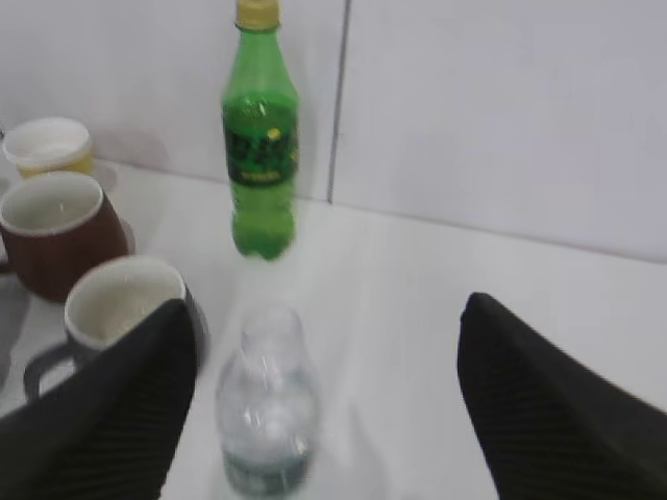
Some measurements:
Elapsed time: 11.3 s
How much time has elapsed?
The elapsed time is 11.3 seconds.
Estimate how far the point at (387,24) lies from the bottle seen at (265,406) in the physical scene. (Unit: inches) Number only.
11.9
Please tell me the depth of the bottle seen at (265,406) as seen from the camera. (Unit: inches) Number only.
9.1
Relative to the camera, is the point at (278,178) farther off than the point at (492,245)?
nope
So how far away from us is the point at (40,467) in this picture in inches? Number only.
2.4
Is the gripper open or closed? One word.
Open
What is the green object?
A plastic drink bottle
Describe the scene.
Several drink containers stand on a white surface in front of a pale wall or panel. A green bottle is at the back, a clear bottle is nearer the camera, and a few cups or mugs are lined up on the left. Two dark gripper fingers reach in from the bottom of the view.
